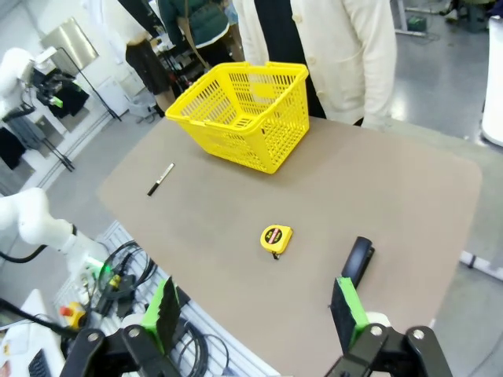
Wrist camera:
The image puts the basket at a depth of 0.908 meters.
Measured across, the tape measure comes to 0.058 meters.
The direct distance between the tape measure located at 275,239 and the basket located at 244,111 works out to 0.494 meters.
